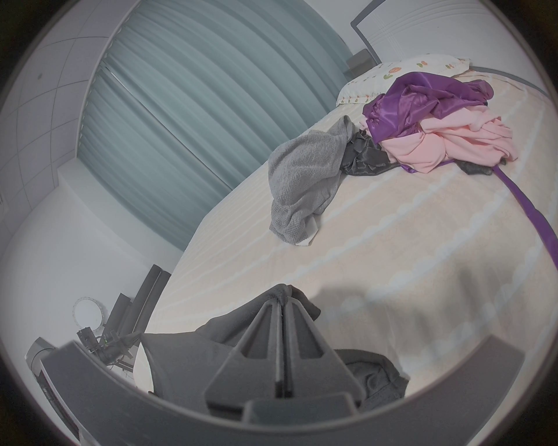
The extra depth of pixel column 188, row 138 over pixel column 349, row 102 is 0.56 m.
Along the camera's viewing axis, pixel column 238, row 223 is 0.56 m out.
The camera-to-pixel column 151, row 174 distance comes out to 1.42 m.
